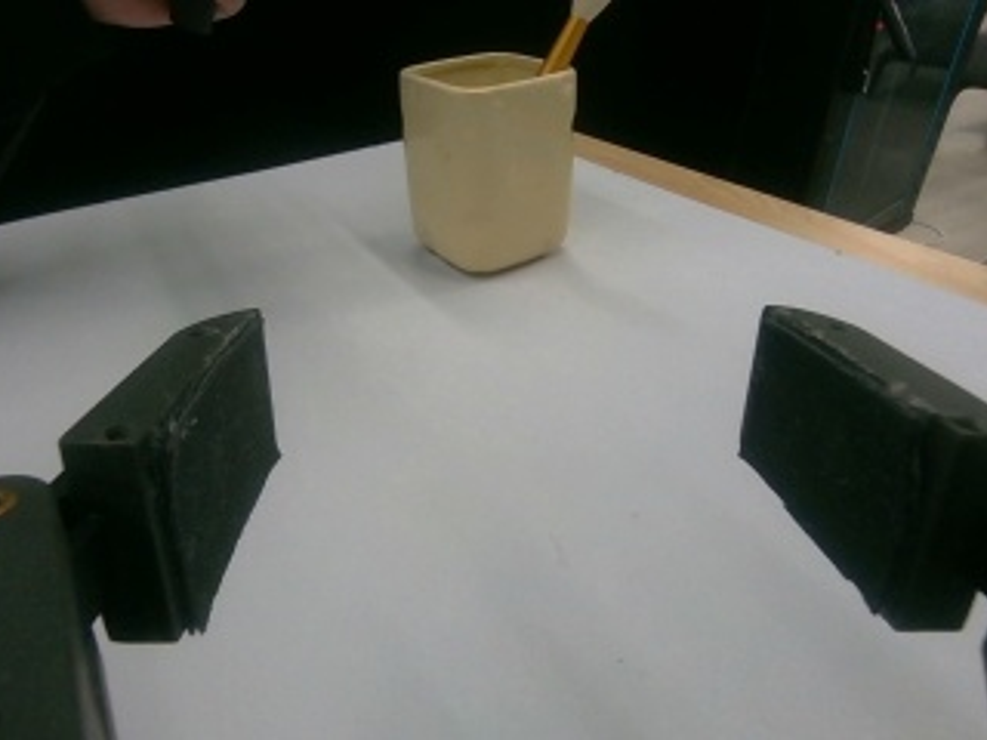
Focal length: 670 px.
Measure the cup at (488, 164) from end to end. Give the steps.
True size ≈ 14.0 cm
Opposite edges: (488, 53), (488, 272)
Apparent size = 272 − 53 = 219 px
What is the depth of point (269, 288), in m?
0.41
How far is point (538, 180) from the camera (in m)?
0.39
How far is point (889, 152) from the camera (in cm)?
170.5
